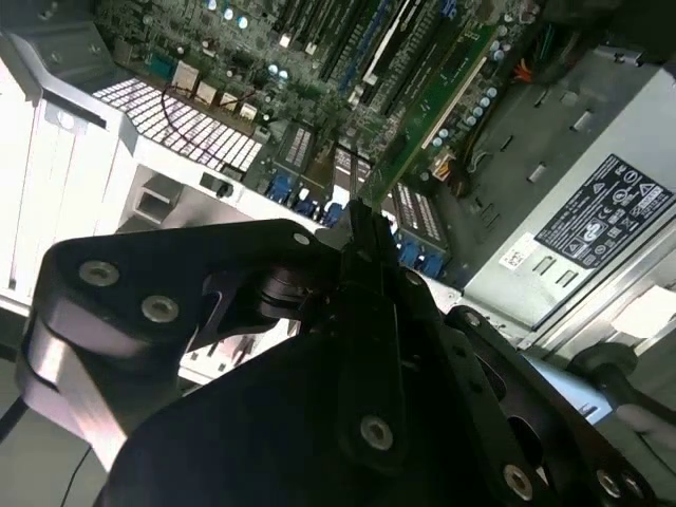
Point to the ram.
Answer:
(433, 111)

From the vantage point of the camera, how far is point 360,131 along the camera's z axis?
378 millimetres

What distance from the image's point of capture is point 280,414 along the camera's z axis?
0.068 m

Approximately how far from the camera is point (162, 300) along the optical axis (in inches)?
2.97

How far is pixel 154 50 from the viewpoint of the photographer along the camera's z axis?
0.348 meters

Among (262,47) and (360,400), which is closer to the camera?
(360,400)

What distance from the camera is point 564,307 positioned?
0.285m

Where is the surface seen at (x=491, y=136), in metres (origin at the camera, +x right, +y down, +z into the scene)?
(0.129, -0.094, 0.346)

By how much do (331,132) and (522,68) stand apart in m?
0.162

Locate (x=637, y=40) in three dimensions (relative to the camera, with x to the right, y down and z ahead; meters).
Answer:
(0.157, -0.110, 0.216)

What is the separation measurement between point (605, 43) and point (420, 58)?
13.4 cm

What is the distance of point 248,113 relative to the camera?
14.05 inches

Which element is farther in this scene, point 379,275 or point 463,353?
point 379,275

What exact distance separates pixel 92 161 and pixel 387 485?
459 millimetres

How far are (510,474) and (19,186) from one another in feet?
1.757

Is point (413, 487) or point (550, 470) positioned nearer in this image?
point (413, 487)

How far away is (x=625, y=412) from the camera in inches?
18.83

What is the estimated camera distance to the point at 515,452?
0.240 feet
